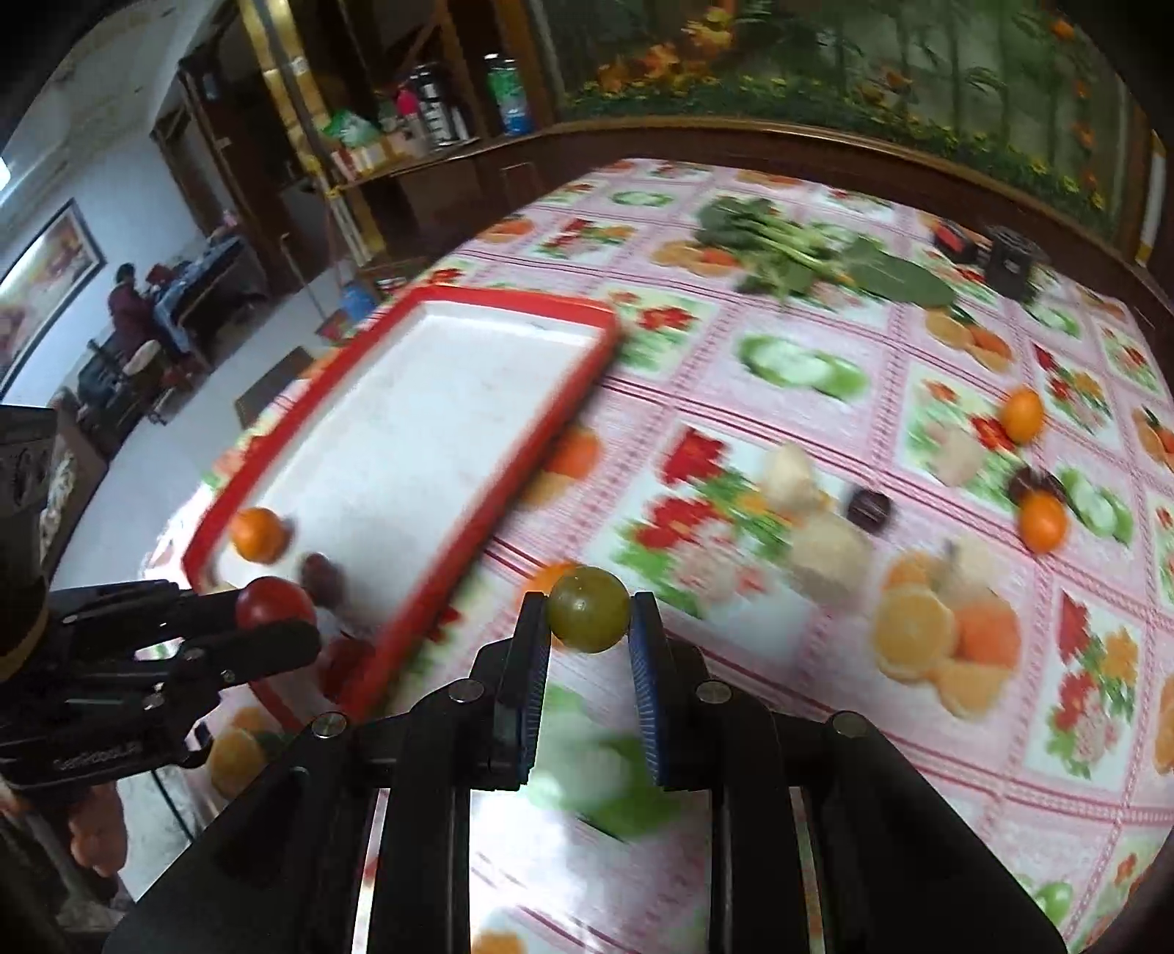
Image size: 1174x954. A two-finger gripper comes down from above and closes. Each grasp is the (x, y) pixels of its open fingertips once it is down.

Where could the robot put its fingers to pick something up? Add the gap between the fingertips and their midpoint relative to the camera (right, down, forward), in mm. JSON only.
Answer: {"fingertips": [[782, 634], [845, 510]], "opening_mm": 67, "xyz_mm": [99, 33, 169]}

